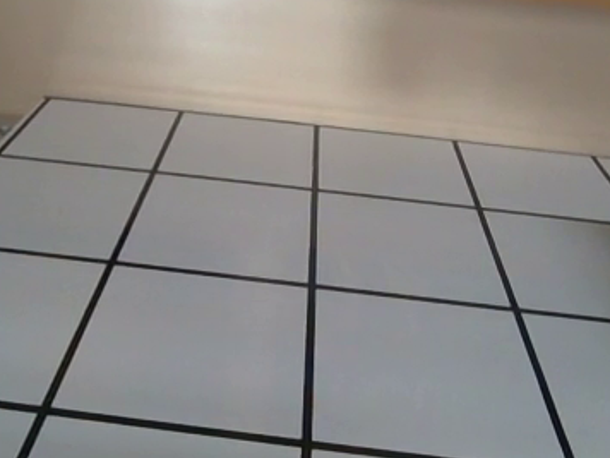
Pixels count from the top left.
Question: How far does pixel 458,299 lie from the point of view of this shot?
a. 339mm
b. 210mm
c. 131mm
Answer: a

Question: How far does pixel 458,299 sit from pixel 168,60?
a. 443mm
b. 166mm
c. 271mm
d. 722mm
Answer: c

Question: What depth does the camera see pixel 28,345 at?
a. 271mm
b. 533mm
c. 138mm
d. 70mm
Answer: a

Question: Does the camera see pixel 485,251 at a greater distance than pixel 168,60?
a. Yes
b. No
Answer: b

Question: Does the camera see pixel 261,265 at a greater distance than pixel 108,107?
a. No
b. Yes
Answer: a

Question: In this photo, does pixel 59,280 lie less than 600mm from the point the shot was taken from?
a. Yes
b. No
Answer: a

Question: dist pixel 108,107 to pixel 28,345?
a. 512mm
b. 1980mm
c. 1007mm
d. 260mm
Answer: d

